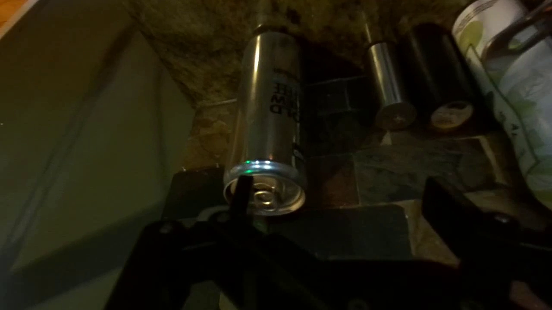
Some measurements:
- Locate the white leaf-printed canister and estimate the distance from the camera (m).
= <524, 94>, 0.198 m
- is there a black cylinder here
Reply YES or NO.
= YES.
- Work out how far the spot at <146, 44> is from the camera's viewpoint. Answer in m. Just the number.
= 0.509
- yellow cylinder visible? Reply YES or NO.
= NO.
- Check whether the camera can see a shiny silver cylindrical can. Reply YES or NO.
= YES.
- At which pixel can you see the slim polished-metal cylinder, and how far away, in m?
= <385, 73>, 0.269 m
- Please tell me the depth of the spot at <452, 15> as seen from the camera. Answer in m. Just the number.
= 0.269
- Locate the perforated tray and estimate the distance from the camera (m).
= Not found.
